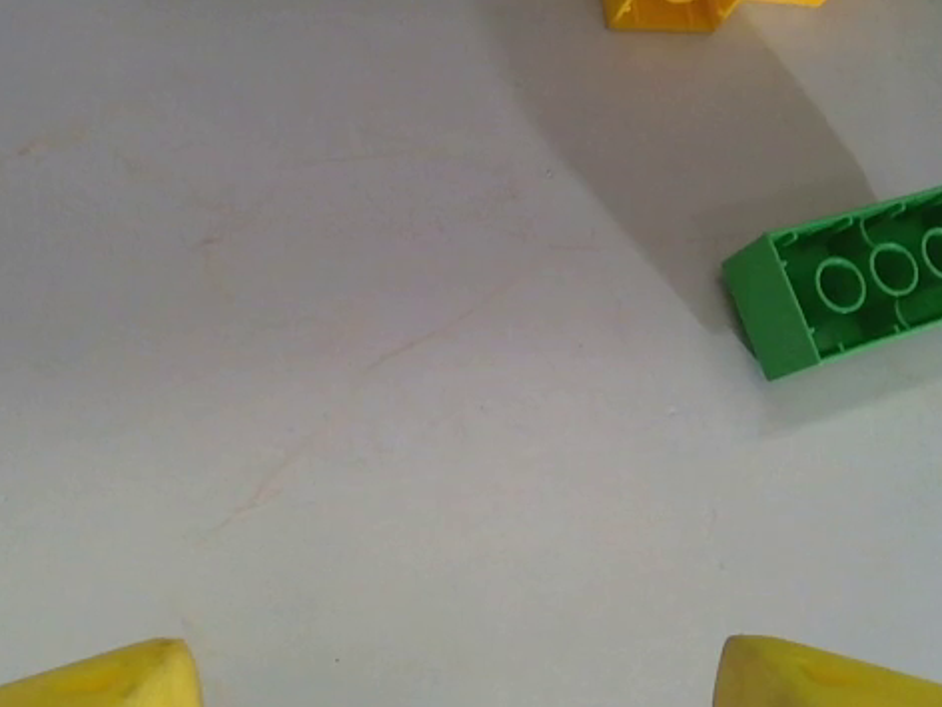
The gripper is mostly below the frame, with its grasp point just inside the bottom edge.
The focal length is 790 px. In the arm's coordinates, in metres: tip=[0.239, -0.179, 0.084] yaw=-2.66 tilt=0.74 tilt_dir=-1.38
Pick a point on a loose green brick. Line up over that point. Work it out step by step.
Loose green brick: at (873, 274)
Where the gripper would land: (372, 642)
Offset right in the picture ≈ 0.110 m
Offset up in the picture ≈ 0.079 m
Picture right, in the arm's axes = (cos(yaw), sin(yaw)) = (cos(-2.66), sin(-2.66)) = (-0.886, -0.463)
Picture up, in the arm's axes = (-sin(yaw), cos(yaw)) = (0.463, -0.886)
Move = offset right · picture right + offset up · picture up = 0.110 · (-0.886, -0.463) + 0.079 · (0.463, -0.886) = (-0.061, -0.121) m
Goal = tip + move = (0.239, -0.179) + (-0.061, -0.121) = (0.178, -0.300) m
Length of the move = √((-0.061)² + (-0.121)²) = 0.136 m
Lined up already (within 0.02 m)? 0.136 ≥ 0.02, so no
